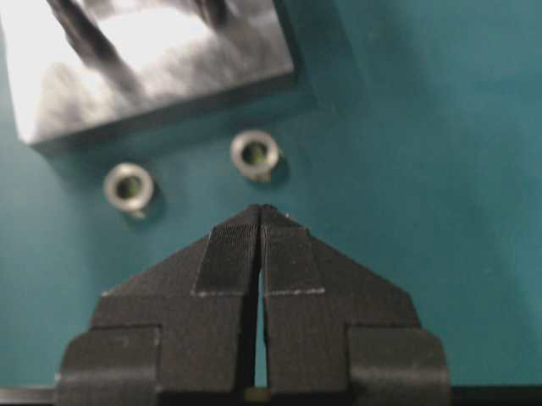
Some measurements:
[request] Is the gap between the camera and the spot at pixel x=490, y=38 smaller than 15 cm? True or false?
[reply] False.
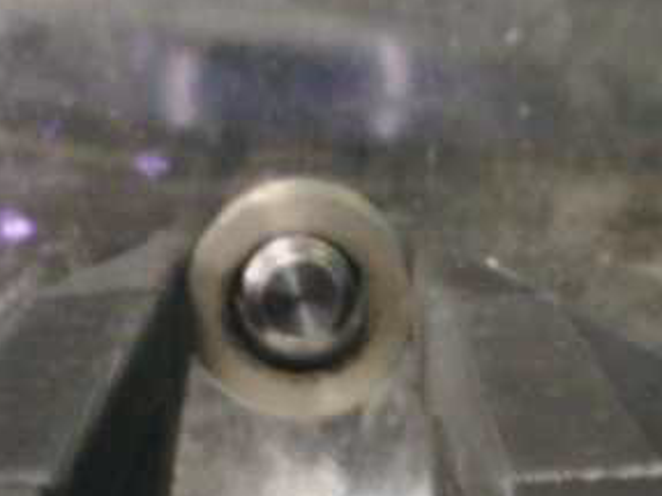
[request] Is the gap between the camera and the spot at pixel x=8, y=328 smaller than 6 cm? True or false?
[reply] False.
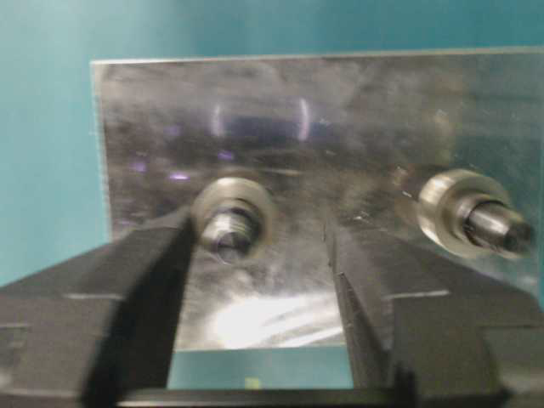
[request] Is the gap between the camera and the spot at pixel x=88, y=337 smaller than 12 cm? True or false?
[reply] True.
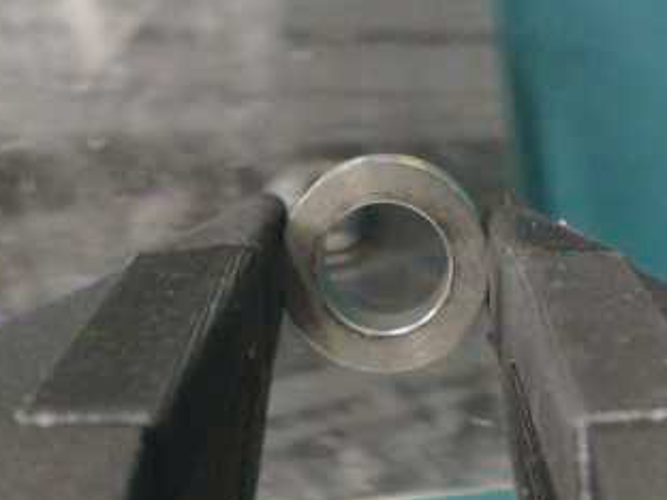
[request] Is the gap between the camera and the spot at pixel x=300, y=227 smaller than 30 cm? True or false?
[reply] True.
